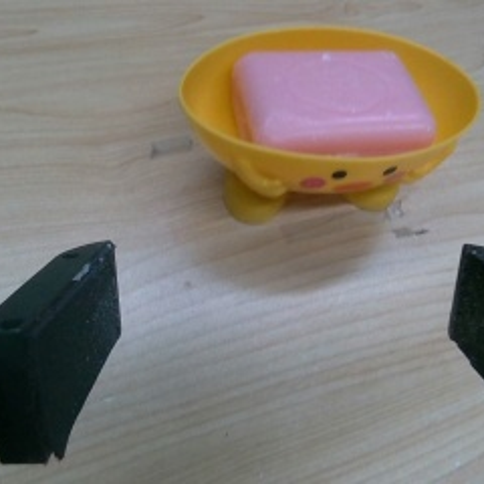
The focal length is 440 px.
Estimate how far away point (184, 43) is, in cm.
26.2
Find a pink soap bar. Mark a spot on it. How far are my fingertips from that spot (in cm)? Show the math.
Where the fingertips would meet: pixel (279, 271), depth ≈ 11.4 cm
Pink soap bar: pixel (331, 101), depth ≈ 17.1 cm
Ahead = object depth - fingertip depth = 17.1 - 11.4 = 5.7 cm
Right of the fingertips ≈ 2.5 cm
Down from the fingertips ≈ -6.2 cm
Total distance = sqrt(ahead^2 + right^2 + down^2) = sqrt(5.7^2 + 2.5^2 + (-6.2)^2) = 8.8 cm
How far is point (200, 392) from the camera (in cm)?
16.5
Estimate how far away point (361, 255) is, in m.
0.205
